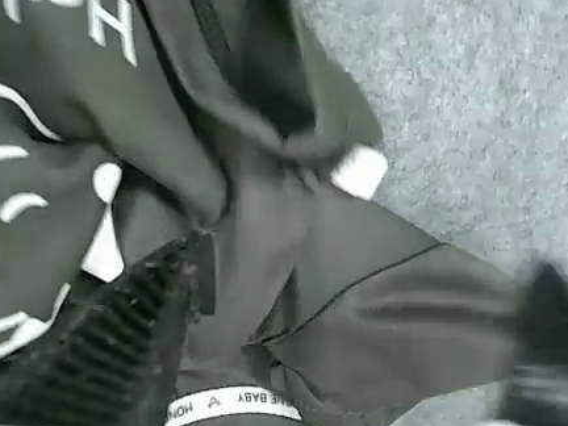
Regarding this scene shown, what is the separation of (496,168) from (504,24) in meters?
0.055

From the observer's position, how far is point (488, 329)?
23.4cm

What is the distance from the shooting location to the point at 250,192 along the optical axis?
199 millimetres

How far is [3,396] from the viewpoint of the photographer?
84 mm

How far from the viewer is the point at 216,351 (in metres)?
0.219

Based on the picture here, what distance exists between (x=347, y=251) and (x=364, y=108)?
52 mm

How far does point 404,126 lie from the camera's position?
22.0 centimetres

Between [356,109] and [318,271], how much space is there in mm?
60

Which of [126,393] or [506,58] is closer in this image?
[126,393]

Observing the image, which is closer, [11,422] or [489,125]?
[11,422]

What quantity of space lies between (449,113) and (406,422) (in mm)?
136

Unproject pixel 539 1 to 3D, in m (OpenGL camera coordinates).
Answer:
(0.092, 0.077, -0.217)

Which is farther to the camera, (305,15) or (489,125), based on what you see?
(489,125)

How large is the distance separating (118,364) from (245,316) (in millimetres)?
119

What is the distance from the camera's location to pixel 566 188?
24.8 cm

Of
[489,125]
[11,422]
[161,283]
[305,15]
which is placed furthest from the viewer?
[489,125]

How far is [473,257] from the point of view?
24.3 cm

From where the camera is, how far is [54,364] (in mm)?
90

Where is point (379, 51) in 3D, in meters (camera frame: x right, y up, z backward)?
(0.033, 0.057, -0.208)

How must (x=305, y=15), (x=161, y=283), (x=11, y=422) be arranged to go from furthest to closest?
(x=305, y=15)
(x=161, y=283)
(x=11, y=422)

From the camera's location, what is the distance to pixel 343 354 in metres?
0.229

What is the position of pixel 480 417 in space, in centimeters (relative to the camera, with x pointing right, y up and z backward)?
(8.7, -9.0, -27.9)
